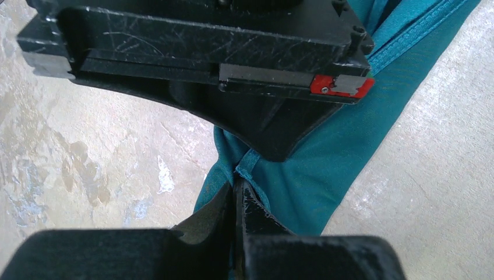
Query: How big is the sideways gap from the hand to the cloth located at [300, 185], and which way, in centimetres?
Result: Right 4.1 centimetres.
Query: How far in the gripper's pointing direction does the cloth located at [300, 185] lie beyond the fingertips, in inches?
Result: 0.4 inches.
